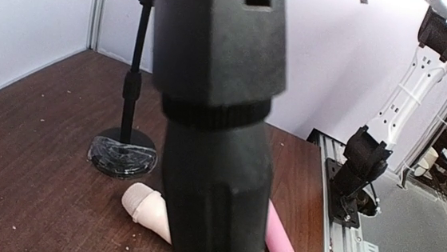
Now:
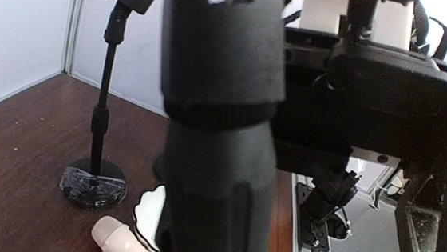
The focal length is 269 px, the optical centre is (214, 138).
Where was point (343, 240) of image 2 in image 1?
[373, 217]
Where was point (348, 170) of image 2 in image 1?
[378, 140]
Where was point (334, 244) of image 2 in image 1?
[364, 220]
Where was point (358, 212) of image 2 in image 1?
[386, 190]
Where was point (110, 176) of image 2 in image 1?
[140, 145]
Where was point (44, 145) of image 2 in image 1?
[71, 116]
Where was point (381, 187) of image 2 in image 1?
[409, 167]
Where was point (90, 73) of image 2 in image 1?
[116, 49]
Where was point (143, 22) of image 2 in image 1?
out of view
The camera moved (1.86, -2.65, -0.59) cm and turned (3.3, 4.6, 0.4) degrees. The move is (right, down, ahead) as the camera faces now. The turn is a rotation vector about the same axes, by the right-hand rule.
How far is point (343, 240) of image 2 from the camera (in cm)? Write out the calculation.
In image 1: (373, 217)
Lens distortion: too large to triangulate
Depth by eye ≈ 51.0 cm
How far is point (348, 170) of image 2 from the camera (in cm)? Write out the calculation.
In image 1: (378, 140)
Lens distortion: too large to triangulate
Depth by eye ≈ 44.3 cm
